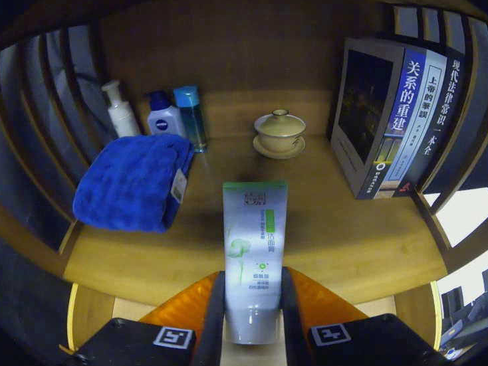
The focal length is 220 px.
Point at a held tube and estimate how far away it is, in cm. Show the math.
Position in the image: (254, 252)
Opposite edges: (225, 263), (282, 263)
Size in the image = 282 - 225 = 57 px
Actual size ~ 3.4 cm
Distance = focal length * actual size / size in the image = 220 * 3.4 / 57 = 13.1 cm
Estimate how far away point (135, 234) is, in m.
0.27
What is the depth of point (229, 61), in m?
0.32
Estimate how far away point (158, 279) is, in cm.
22.3
